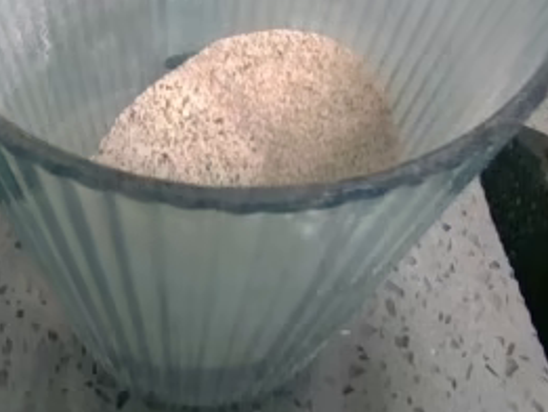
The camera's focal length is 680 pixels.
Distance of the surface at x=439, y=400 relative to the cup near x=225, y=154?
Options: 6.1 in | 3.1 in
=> 3.1 in
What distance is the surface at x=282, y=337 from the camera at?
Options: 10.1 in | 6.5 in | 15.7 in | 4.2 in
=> 4.2 in
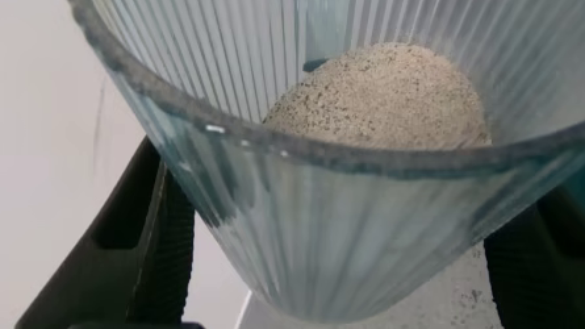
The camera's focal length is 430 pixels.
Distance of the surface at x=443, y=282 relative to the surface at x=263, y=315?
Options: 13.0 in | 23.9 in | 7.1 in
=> 13.0 in
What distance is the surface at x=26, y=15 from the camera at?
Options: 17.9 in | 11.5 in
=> 11.5 in
